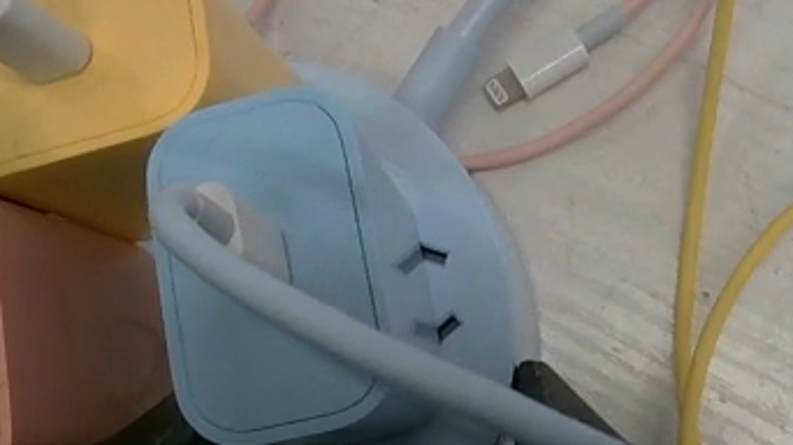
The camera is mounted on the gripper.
In the camera image, which way does the gripper travel when it goes straight from the white connector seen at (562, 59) over to the yellow plug: right or left?
left

Rotate this picture by 180°. Which side is the white connector on relative to the yellow plug, right or left?
left

If they were matching objects, which would take up more pixels in this wrist-camera shot, the white connector or the yellow plug?
the yellow plug

Moving the yellow plug and the white connector only sideways so that one eclipses the other as seen from the camera, which does the eclipsing, the yellow plug or the white connector?
the yellow plug

